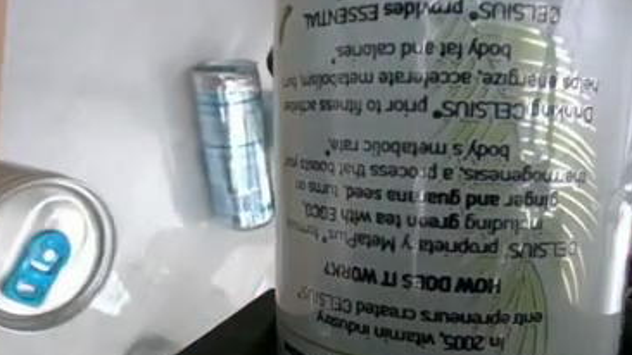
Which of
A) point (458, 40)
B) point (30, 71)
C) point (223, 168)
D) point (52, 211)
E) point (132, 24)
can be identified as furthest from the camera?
point (223, 168)

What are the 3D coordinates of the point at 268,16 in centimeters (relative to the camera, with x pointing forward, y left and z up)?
(52.7, 4.2, 14.7)

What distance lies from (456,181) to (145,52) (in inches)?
15.50

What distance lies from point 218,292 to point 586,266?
0.493 m

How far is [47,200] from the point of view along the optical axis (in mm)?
185

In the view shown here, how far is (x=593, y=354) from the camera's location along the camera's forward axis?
0.070 meters

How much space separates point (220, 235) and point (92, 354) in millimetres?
149

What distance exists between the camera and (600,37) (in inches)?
2.66

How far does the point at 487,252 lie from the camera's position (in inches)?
2.62

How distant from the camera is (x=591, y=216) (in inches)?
2.72

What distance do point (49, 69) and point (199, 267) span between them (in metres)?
0.215

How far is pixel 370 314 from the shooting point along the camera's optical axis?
0.231 feet

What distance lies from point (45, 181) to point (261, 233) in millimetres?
395

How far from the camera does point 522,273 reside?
0.219ft

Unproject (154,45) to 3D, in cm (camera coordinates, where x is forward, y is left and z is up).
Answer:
(43.0, 11.7, 9.6)

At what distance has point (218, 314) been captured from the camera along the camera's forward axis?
0.540 meters

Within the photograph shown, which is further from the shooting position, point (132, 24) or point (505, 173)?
point (132, 24)

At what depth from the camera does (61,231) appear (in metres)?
0.191

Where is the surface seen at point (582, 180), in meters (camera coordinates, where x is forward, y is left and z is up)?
(0.068, -0.034, 0.000)

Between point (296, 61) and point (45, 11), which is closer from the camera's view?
point (296, 61)

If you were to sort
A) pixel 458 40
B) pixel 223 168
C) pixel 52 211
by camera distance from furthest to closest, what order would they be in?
1. pixel 223 168
2. pixel 52 211
3. pixel 458 40

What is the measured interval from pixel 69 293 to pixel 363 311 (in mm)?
155

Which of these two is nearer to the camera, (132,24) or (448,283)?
(448,283)
